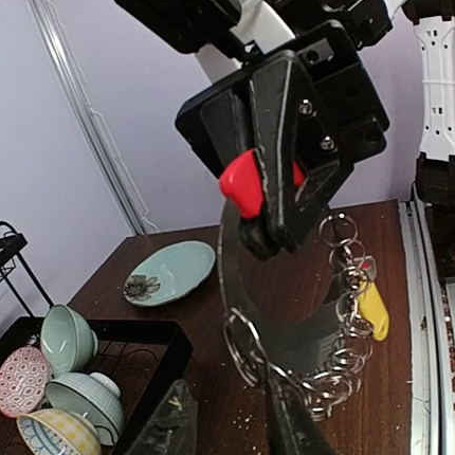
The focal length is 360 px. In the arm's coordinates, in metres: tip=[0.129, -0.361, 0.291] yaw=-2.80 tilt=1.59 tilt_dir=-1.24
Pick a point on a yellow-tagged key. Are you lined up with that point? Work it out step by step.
Yellow-tagged key: pixel (369, 310)
Spot straight below the gripper: below the picture
Gap right in the picture ≈ 0.059 m
Gap up in the picture ≈ 0.089 m
Picture right, in the arm's axes = (cos(yaw), sin(yaw)) = (cos(-2.80), sin(-2.80)) = (-0.942, -0.335)
Picture up, in the arm's axes = (-sin(yaw), cos(yaw)) = (0.335, -0.942)
Move = gap right × picture right + gap up × picture up = 0.059 × (-0.942, -0.335) + 0.089 × (0.335, -0.942) = (-0.026, -0.104) m
Target = tip + move = (0.129, -0.361) + (-0.026, -0.104) = (0.103, -0.465) m
Length of the move = √((-0.026)² + (-0.104)²) = 0.107 m
Lined up (within 0.02 m)? 0.107 ≥ 0.02, so no
